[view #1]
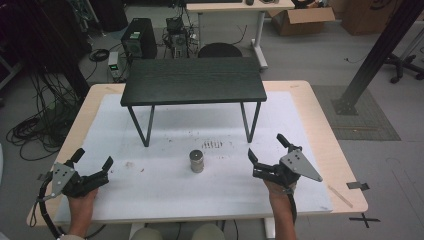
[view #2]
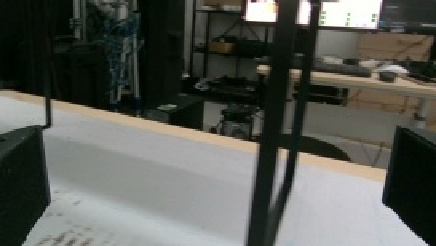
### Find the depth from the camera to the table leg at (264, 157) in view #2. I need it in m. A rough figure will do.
0.2m.

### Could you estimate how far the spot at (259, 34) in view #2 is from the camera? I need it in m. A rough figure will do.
3.2m.

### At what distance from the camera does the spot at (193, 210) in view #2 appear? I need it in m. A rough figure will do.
0.3m.

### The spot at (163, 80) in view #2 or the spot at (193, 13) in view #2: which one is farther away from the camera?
The spot at (193, 13) in view #2.

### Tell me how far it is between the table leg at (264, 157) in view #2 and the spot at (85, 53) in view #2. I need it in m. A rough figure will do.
2.1m.

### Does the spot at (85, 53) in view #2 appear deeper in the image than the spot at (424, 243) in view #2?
Yes.

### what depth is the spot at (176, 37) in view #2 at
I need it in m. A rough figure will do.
2.6m.

